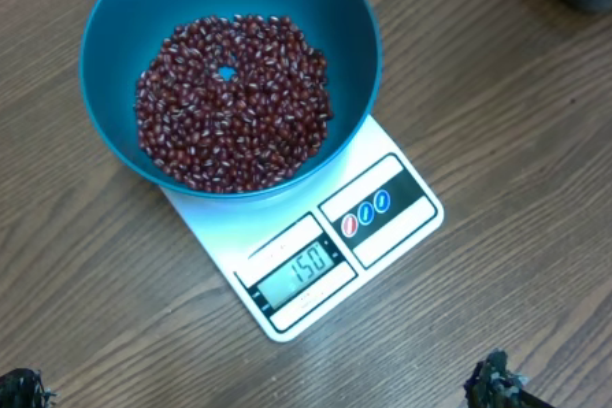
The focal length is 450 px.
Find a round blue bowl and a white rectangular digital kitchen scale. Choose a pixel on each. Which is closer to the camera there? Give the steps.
Round blue bowl: at (136, 17), depth ≈ 27.7 cm
White rectangular digital kitchen scale: at (300, 244), depth ≈ 30.6 cm
Compare the depths: 27.7 < 30.6
Closer: round blue bowl
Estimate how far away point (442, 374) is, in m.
0.305
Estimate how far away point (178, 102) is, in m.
0.287
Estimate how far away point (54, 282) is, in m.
0.325
